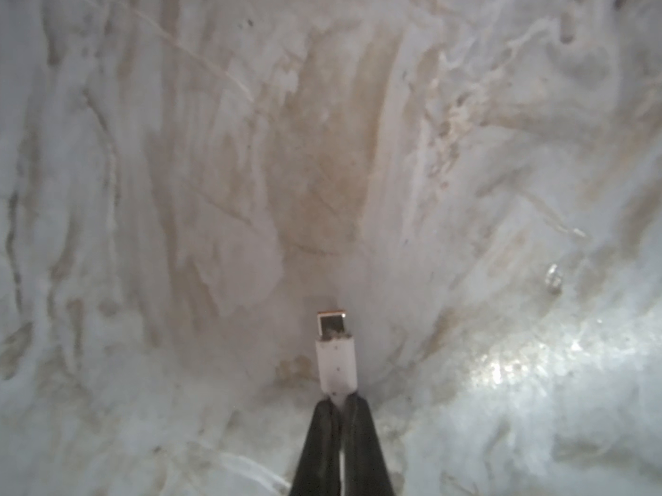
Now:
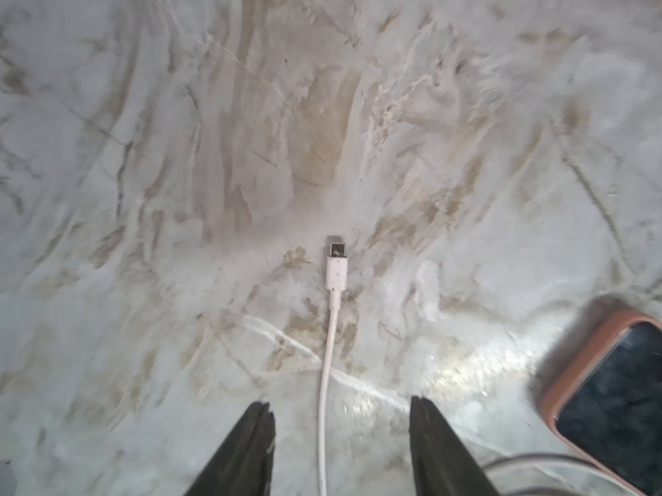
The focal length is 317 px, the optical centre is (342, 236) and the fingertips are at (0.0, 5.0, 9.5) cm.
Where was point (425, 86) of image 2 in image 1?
[542, 46]
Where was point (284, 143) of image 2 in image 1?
[261, 182]
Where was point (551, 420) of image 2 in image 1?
out of view
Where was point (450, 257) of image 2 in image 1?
[580, 376]
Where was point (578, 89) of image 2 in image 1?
out of view
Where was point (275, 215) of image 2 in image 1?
[256, 306]
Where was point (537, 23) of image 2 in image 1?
out of view
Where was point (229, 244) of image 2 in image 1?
[187, 350]
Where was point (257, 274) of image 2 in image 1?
[235, 395]
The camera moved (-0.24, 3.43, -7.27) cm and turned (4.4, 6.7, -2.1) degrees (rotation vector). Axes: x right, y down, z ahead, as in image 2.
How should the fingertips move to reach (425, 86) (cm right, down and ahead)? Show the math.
In image 1: (542, 46)
Lens distortion: small
With the camera's turn undone = (542, 46) rotated by (-4.4, -6.7, 2.1) degrees = (493, 94)
Disparity in x = 493 - 425 = 68 px
Pixels from centre = 493 - 342 = 151 px
Depth = (focal length × move right - pixels from centre × move ahead) / disparity = (317 × (-0.24) - 151 × (-7.27)) / 68 = (-76.08 - (-1097.77)) / 68 = 1021.69 / 68 = 15.0 cm
Right of the camera ≈ 3.9 cm
Down from the camera ≈ -6.7 cm
From the fingertips = (right, down, depth) - fingertips = (3.9, -6.7, 15.0) - (0.0, 5.0, 9.5) = (3.9, -11.7, 5.5) cm
Between the fingers? no
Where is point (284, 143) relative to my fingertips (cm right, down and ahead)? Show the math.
In image 1: (261, 182)
Lens distortion: small
With the camera's turn undone = (261, 182) rotated by (-4.4, -6.7, 2.1) degrees = (223, 202)
Disparity in x = 223 - 284 = -61 px
Pixels from centre = 223 - 342 = -119 px
Depth = (focal length × move right - pixels from centre × move ahead) / disparity = (317 × (-0.24) - (-119) × (-7.27)) / (-61) = (-76.08 - 865.13) / (-61) = -941.21 / (-61) = 15.4 cm
Right of the camera ≈ -2.8 cm
Down from the camera ≈ -4.2 cm
From the fingertips = (right, down, depth) - fingertips = (-2.8, -4.2, 15.4) - (0.0, 5.0, 9.5) = (-2.8, -9.2, 5.9) cm
Between the fingers? no
